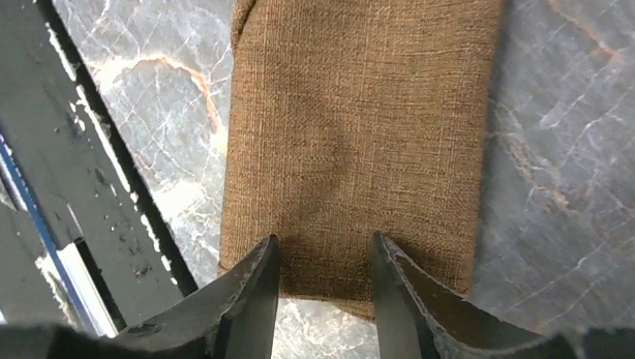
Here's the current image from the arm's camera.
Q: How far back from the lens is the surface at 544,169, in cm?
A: around 13.8 cm
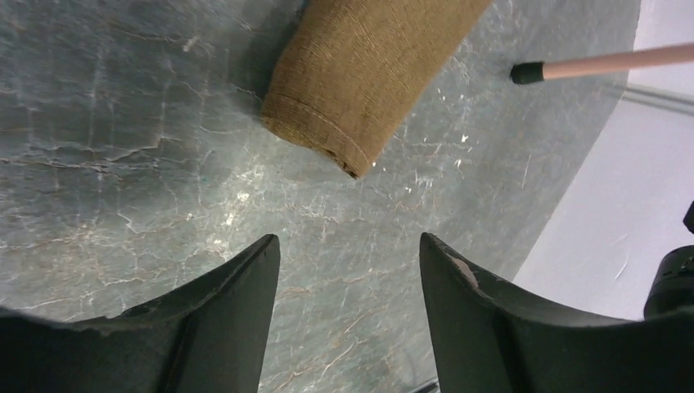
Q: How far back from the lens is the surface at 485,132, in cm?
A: around 34.1 cm
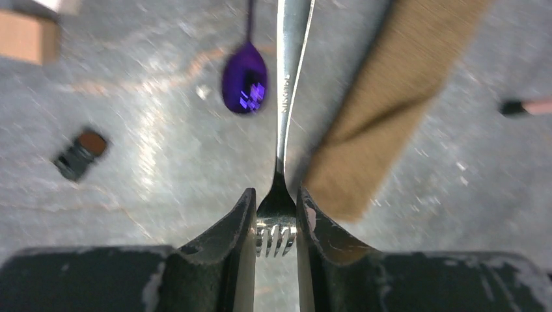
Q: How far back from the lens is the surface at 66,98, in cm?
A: around 20.3 cm
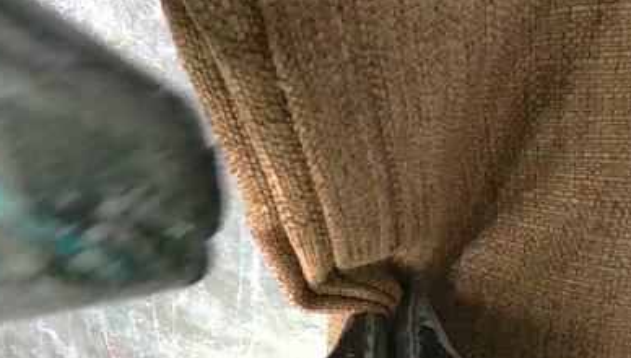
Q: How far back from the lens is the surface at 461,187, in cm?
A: around 12.4 cm
